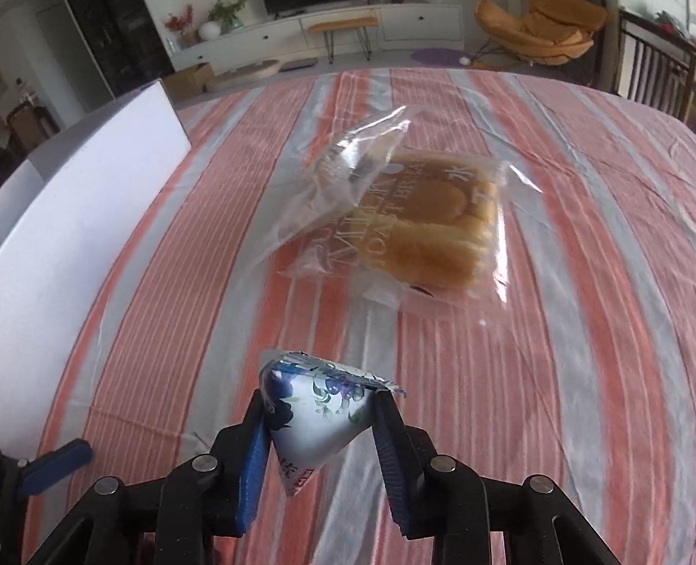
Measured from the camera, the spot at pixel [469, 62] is 62 in away.
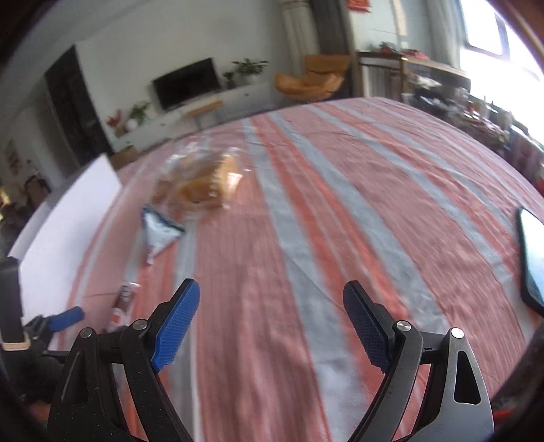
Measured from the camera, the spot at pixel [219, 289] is 7 in away.
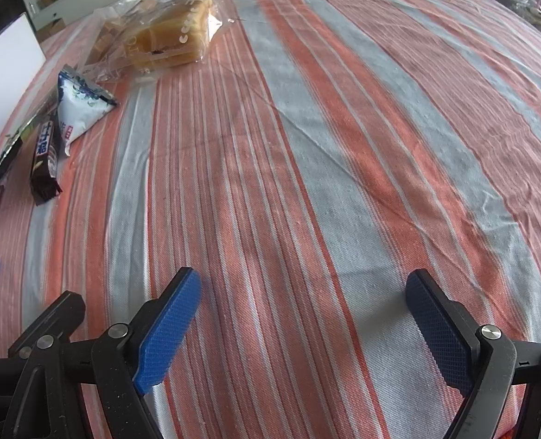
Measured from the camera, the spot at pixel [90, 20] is 14 in away.
